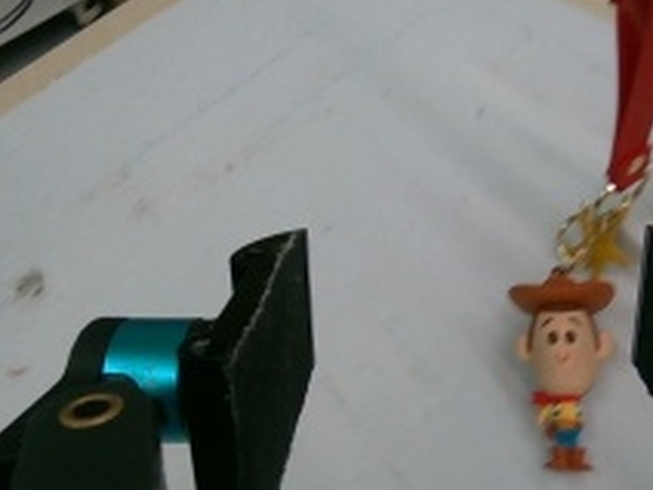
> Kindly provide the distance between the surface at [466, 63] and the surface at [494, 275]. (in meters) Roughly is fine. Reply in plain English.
Taking depth into account, the surface at [466, 63] and the surface at [494, 275] are 0.14 meters apart.
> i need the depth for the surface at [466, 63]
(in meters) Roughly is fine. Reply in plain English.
From the viewpoint of this photo, the surface at [466, 63] is 0.37 meters away.
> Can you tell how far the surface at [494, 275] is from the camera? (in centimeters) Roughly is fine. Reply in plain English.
The surface at [494, 275] appears at a camera distance of 29 centimeters.
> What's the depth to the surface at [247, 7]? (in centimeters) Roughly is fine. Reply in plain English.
The camera sees the surface at [247, 7] at a depth of 49 centimeters.
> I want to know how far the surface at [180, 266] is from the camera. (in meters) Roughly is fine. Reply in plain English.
Along the camera's viewing axis, the surface at [180, 266] is 0.36 meters out.
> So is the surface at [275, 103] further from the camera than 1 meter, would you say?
no
